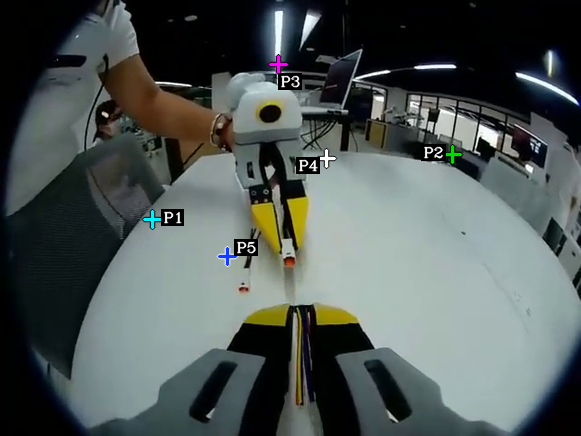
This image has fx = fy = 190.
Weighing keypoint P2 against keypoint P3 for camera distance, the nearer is keypoint P2.
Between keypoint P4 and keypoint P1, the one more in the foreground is keypoint P1.
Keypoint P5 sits 21.1 cm from the camera.
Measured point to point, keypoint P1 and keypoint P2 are 554.5 cm apart.
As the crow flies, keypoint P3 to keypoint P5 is 647.7 cm.
